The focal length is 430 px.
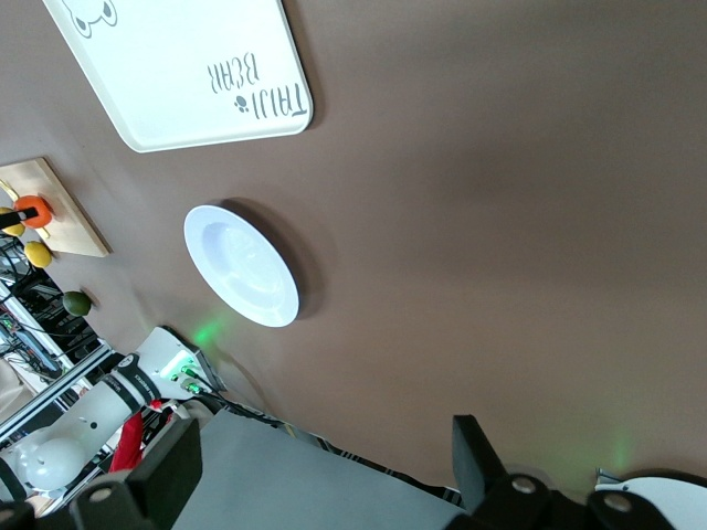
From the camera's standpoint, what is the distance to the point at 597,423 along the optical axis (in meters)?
0.475

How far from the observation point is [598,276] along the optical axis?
0.372m

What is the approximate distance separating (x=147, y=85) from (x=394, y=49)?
365 mm

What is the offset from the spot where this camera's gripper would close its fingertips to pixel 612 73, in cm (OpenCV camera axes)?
(18.2, -18.9, 11.9)

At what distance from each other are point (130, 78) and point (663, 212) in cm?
61.7

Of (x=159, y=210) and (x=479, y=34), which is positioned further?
(x=159, y=210)

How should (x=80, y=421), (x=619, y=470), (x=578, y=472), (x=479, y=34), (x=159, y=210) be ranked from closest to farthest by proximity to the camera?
(x=479, y=34) < (x=619, y=470) < (x=578, y=472) < (x=159, y=210) < (x=80, y=421)

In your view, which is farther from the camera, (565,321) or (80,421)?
(80,421)

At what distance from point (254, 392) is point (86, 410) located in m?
0.356

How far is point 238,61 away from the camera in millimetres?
446

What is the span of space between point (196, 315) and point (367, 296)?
1.714 ft

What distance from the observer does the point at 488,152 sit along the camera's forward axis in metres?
0.361

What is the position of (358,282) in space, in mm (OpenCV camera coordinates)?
(3, 20, 558)

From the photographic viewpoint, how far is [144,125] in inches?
23.73

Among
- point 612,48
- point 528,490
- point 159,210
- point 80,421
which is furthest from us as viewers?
point 80,421

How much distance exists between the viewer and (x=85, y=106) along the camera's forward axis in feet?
2.193

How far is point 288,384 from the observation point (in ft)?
2.899

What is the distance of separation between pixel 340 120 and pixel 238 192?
0.733ft

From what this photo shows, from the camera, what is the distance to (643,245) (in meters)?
0.337

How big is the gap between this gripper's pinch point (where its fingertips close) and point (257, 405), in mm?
978

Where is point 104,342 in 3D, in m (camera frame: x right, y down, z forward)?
(-0.952, 0.288, 1.604)

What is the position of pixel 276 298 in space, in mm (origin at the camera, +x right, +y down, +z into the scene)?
(-122, 49, 655)

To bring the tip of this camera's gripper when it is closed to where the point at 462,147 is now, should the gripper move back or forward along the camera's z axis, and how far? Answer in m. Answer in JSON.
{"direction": "forward", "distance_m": 0.207}

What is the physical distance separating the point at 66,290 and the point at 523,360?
1.537 meters

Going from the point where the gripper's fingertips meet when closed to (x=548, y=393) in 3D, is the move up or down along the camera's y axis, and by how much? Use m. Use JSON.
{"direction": "down", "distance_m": 0.086}

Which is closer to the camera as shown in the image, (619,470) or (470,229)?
(470,229)

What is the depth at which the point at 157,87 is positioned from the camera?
0.542m
